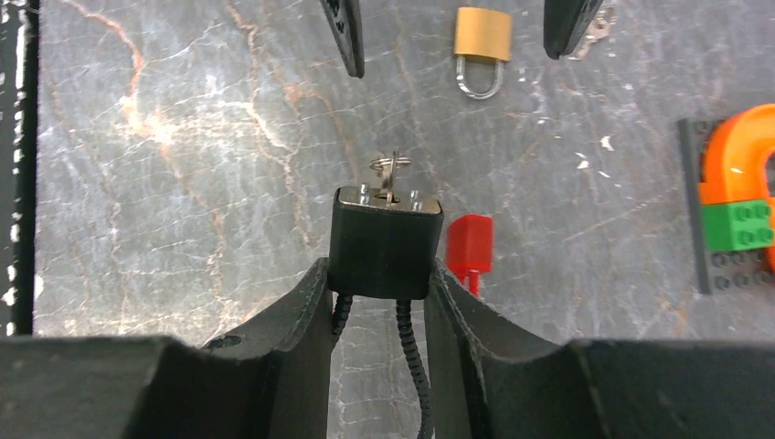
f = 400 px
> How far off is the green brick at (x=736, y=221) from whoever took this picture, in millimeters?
258 millimeters
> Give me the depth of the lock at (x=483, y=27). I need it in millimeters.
249 millimeters
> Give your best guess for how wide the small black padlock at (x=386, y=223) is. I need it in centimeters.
3.2 centimeters
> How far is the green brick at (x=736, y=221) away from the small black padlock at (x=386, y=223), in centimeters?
27.1 centimeters
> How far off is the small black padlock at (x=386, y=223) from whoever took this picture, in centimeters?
11.6 centimeters
